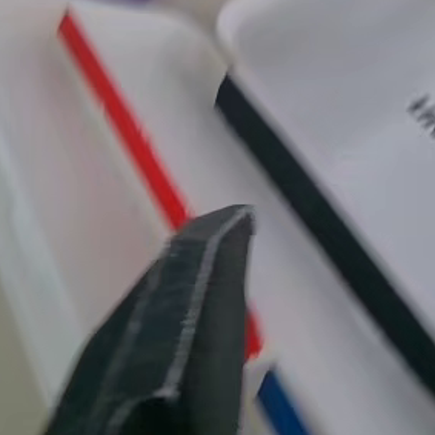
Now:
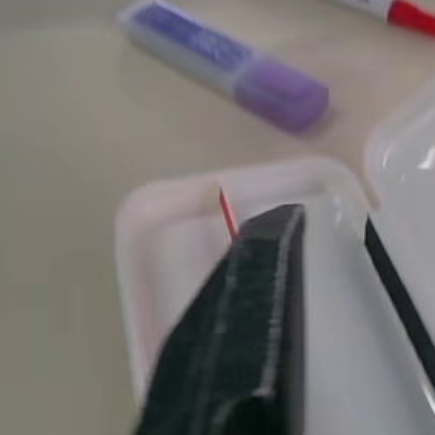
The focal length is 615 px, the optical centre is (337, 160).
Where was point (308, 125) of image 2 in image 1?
[140, 2]
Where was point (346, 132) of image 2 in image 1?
[183, 2]
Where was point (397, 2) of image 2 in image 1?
out of view
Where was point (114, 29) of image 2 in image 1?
out of view
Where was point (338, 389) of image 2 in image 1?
hidden
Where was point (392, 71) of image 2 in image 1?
out of view
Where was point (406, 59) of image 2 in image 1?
out of view
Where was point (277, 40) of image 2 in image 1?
out of view
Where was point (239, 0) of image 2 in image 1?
out of view
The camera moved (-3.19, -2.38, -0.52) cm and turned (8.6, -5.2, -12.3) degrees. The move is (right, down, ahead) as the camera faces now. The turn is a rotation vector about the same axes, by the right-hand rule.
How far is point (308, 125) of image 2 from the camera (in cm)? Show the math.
Match in image 1: (140, 2)
Lens distortion: small
With the camera's turn undone = (140, 2) rotated by (-8.6, 5.2, 12.3) degrees = (231, 69)
Parallax in x = 231 - 308 = -77 px
Pixels from centre = 231 - 337 = -106 px
Depth = (focal length × move right - pixels from centre × move ahead) / parallax = (615 × (-3.19) - (-106) × (-0.52)) / (-77) = (-1961.85 - 55.12) / (-77) = -2016.97 / (-77) = 26.2 cm
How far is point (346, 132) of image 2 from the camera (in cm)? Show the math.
Match in image 1: (183, 2)
Lens distortion: small
With the camera's turn undone = (183, 2) rotated by (-8.6, 5.2, 12.3) degrees = (270, 77)
Parallax in x = 270 - 346 = -76 px
Pixels from centre = 270 - 337 = -67 px
Depth = (focal length × move right - pixels from centre × move ahead) / parallax = (615 × (-3.19) - (-67) × (-0.52)) / (-76) = (-1961.85 - 34.84) / (-76) = -1996.69 / (-76) = 26.3 cm
